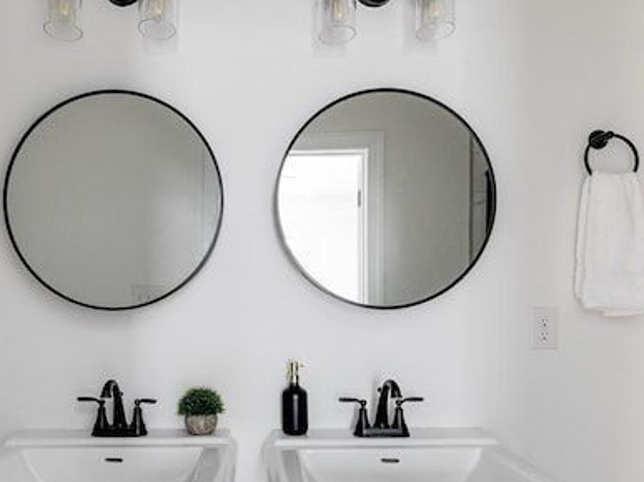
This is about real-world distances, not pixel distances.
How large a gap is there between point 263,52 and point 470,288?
33.5 inches

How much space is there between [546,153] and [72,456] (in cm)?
148

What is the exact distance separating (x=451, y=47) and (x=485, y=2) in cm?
15

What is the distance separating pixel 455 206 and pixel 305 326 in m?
0.51

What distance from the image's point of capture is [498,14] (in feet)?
6.01

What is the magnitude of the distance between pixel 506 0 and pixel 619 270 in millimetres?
782

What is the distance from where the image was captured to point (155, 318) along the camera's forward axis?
1652mm

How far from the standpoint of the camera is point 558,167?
5.95 feet

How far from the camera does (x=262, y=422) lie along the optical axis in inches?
65.2

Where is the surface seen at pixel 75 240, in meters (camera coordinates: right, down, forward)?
(-0.66, 0.00, 1.63)

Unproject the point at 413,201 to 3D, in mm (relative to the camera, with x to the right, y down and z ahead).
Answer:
(238, -101, 1732)

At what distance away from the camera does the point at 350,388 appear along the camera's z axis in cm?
169

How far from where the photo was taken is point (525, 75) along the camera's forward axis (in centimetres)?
182

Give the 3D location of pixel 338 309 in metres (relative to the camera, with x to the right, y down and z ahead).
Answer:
(0.04, 0.19, 1.71)

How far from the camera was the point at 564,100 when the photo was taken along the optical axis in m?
1.83

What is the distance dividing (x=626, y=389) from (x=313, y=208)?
0.97 metres

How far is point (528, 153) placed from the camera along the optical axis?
1.81 m

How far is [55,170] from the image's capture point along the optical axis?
5.37 ft
